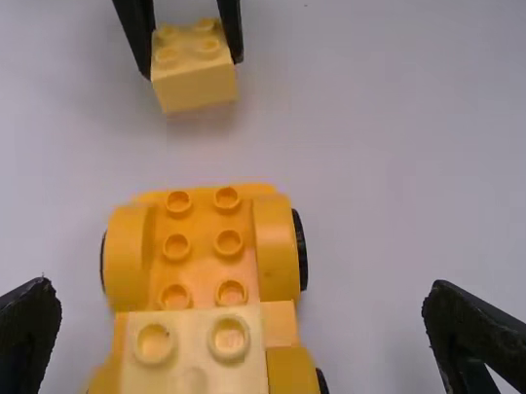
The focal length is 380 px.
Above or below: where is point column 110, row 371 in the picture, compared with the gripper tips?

below

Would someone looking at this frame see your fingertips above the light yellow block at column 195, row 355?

yes

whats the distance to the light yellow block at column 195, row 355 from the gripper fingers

about 17 mm

